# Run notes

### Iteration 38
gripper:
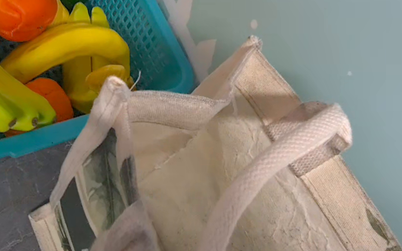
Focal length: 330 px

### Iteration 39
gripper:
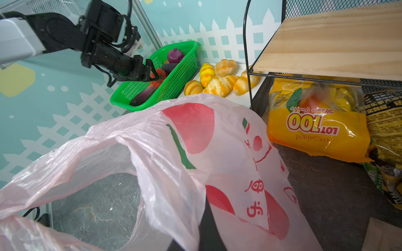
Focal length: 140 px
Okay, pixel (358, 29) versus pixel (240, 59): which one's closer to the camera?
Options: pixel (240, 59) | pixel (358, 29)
pixel (358, 29)

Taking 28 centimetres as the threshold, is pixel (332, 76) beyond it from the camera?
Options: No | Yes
No

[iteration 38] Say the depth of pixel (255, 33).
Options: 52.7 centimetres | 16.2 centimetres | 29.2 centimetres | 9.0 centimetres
29.2 centimetres

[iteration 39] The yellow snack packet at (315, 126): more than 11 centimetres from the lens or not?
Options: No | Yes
Yes

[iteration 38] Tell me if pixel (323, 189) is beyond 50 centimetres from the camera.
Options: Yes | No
No

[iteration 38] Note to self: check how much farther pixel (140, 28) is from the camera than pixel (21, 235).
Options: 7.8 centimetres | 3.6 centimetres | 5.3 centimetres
7.8 centimetres

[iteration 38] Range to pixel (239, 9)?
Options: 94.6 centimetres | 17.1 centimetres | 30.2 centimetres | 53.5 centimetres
30.2 centimetres

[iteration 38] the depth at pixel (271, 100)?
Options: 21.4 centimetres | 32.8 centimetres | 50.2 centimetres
21.4 centimetres

